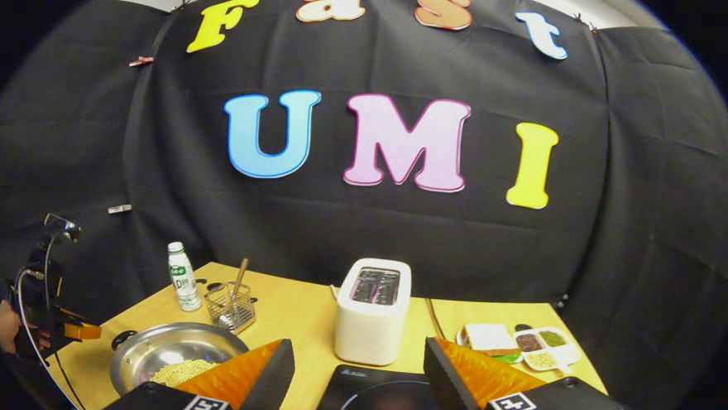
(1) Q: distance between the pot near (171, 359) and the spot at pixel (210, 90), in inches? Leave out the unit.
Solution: 39.0
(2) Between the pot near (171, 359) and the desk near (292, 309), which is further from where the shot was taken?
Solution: desk
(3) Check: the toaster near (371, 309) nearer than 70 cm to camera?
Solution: Yes
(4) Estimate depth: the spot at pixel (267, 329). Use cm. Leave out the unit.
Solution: 56.1
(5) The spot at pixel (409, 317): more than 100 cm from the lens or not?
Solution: No
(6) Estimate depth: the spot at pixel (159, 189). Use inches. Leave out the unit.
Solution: 34.1
